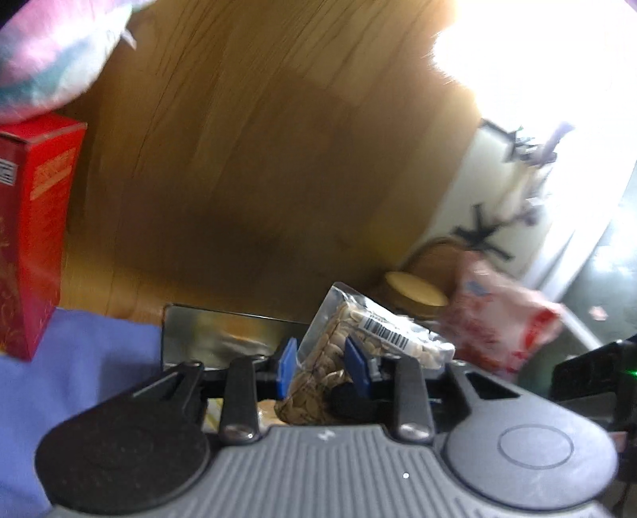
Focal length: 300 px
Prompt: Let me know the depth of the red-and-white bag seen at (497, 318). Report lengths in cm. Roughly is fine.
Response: Roughly 40 cm from the viewpoint.

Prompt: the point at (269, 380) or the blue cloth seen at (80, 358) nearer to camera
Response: That's the point at (269, 380).

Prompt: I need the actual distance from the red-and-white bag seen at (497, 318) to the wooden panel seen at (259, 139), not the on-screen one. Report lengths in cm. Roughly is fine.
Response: 41 cm

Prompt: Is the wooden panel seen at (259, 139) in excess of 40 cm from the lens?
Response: No

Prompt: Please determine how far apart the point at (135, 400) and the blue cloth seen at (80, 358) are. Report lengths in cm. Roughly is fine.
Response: My estimate is 22 cm.

